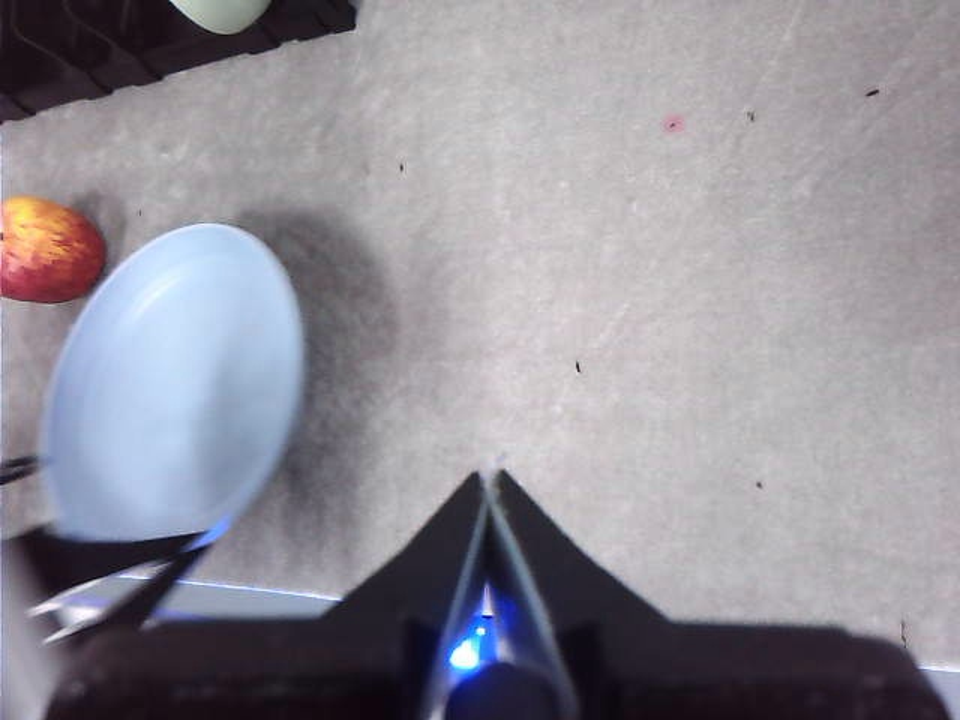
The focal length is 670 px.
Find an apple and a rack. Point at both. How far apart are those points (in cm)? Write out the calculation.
Apple: at (50, 246), depth ≈ 45.5 cm
Rack: at (90, 45), depth ≈ 47.3 cm
Offset across the image ≈ 14.5 cm
Depth offset = 47.3 - 45.5 = 1.8 cm
Straight-line distance = √(offset across the image² + depth offset²) = √(14.5² + 1.8²) = 14.6 cm
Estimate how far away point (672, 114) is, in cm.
34.7
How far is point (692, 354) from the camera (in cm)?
33.3
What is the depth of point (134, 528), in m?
0.376
